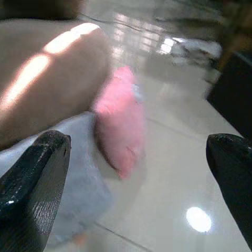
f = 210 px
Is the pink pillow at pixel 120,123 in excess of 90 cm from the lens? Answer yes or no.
No.
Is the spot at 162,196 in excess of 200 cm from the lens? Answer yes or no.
No.
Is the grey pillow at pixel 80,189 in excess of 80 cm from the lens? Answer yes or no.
No.
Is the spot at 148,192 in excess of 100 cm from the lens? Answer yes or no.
No.
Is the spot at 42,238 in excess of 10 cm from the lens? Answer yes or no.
No.
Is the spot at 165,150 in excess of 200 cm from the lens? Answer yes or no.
No.
